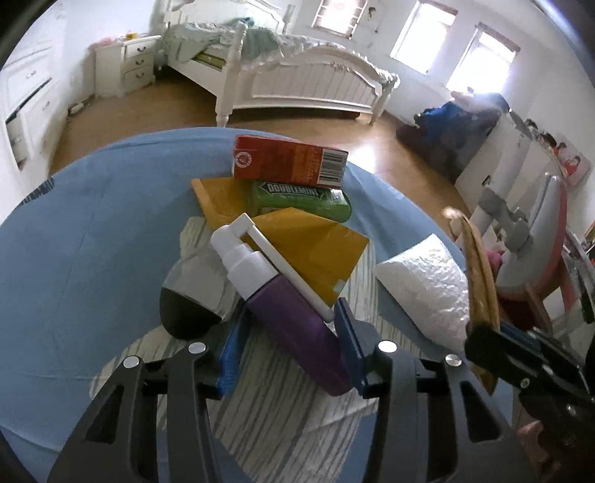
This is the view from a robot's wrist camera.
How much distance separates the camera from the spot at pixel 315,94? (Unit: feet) 4.9 feet.
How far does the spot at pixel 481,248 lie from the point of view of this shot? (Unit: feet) 0.2 feet.
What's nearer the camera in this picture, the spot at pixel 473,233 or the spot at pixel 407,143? The spot at pixel 473,233.
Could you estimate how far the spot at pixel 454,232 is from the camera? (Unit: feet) 4.5 feet.
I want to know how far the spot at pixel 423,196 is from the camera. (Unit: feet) 5.1 feet.
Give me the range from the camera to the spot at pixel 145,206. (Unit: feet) 0.5 feet.
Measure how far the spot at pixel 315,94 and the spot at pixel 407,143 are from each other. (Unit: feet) 4.4 feet.
